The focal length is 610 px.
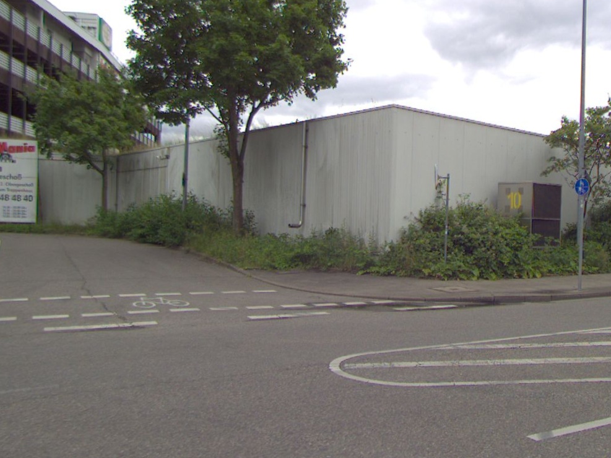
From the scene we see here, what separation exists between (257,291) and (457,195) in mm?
8975

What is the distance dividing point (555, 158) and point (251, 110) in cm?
1102

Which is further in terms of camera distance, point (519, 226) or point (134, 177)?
point (134, 177)

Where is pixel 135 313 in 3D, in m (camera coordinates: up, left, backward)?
(-1.30, 2.69, -10.24)

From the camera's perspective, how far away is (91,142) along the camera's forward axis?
1214 inches

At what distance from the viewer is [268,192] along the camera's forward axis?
23.1 metres

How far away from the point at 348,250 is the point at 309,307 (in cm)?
670

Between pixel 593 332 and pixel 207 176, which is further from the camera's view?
pixel 207 176

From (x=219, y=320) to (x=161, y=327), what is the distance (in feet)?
3.05

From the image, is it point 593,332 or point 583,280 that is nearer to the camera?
point 593,332

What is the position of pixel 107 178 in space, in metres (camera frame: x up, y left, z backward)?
(2.88, 11.52, -37.65)

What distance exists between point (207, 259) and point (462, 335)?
12.5 metres

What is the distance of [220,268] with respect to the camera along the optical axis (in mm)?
17230

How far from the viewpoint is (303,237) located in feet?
62.0

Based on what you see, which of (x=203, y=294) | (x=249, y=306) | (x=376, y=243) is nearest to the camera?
(x=249, y=306)

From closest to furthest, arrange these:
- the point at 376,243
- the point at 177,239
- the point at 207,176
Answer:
the point at 376,243
the point at 177,239
the point at 207,176

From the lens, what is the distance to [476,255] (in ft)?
54.0

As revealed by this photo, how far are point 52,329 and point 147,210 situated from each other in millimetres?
19384

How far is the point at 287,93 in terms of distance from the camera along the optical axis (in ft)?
76.4

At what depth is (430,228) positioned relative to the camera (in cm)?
1772

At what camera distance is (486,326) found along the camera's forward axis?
899cm

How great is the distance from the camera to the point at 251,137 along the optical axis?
2429cm

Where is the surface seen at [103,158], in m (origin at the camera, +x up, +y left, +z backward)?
(3.66, 10.79, -34.52)
